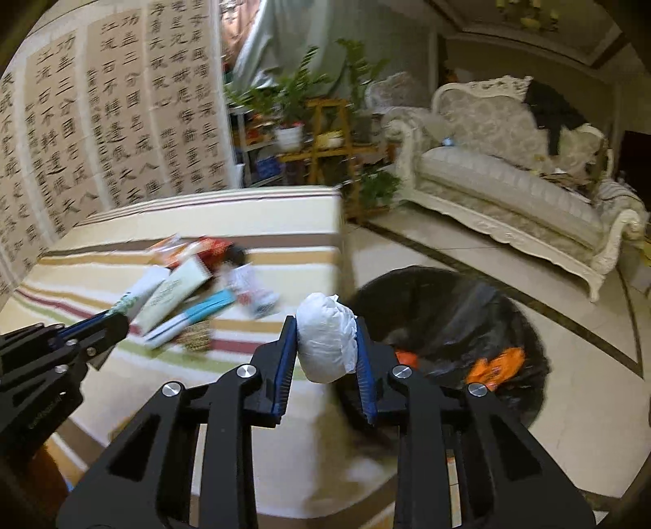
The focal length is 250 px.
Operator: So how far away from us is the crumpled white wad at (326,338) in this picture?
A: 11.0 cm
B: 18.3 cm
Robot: A
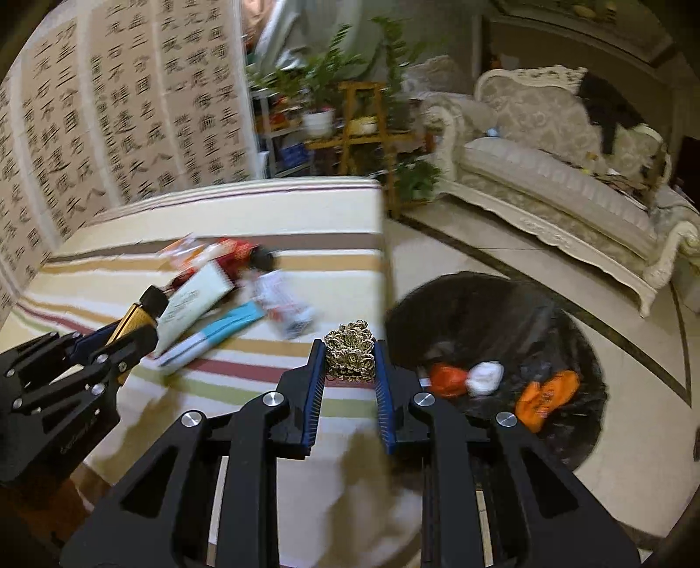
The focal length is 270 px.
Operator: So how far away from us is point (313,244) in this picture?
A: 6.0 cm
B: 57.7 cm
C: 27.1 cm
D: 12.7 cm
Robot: C
